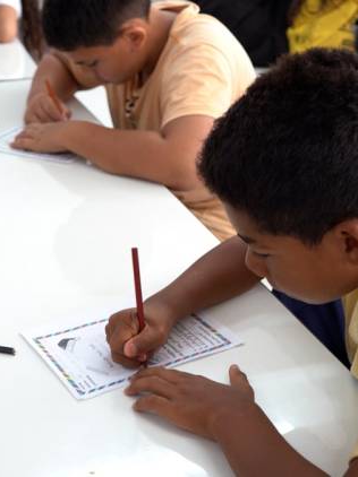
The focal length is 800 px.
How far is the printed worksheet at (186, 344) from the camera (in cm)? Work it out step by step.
Edge pixels: (51, 370), (229, 332)
Actual span: about 22.9 cm
Span in the image = sqrt((229 - 51)^2 + (370 - 332)^2) = 182 px
Distance = focal length * actual span / span in the image = 800 * 22.9 / 182 = 100.7 cm
